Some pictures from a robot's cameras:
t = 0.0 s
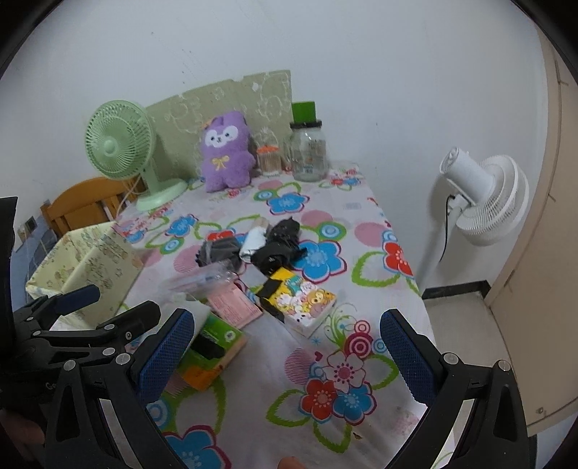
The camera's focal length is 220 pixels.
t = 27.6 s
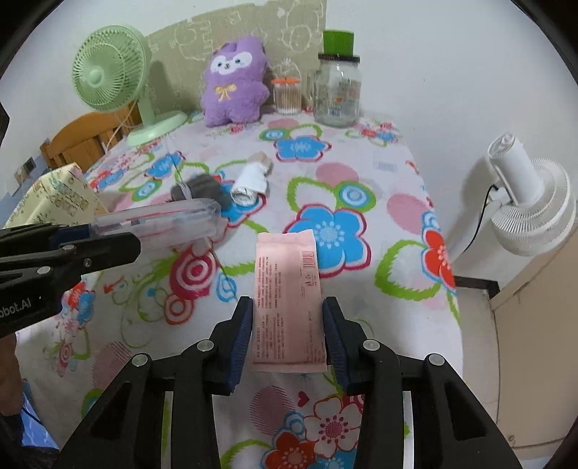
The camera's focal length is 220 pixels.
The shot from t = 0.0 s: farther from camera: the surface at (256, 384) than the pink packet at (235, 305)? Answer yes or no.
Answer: No
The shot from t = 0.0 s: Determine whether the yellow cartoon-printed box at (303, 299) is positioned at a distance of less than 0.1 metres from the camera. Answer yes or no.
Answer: No
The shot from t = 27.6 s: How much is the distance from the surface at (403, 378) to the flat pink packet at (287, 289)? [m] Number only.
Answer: 0.079
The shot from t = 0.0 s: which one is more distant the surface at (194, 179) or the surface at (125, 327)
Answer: surface at (194, 179)
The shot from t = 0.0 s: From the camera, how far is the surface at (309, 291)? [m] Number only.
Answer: 0.225
